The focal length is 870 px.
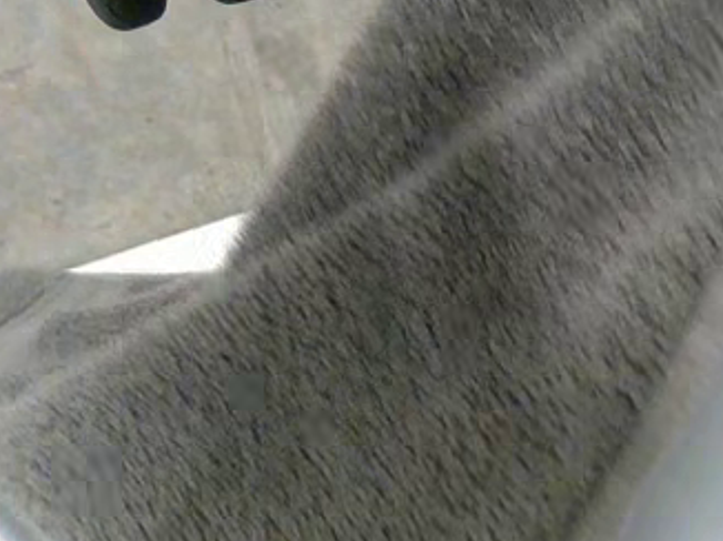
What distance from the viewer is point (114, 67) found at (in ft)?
2.10

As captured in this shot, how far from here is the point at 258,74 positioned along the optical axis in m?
0.67

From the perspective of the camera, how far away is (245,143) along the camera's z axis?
677 millimetres

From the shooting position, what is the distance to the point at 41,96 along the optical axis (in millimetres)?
631

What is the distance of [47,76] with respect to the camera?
628mm

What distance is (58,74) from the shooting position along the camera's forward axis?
630 mm

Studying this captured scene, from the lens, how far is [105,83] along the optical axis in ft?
2.10

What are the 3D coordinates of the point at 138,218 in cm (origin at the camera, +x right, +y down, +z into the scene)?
(-16.2, -4.0, 66.9)

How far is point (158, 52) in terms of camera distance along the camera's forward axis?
0.64 m

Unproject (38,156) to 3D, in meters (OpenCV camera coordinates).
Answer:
(-0.224, -0.081, 0.640)

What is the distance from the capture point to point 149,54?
2.111 ft

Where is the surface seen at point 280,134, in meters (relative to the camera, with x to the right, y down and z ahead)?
(-0.061, -0.106, 0.684)
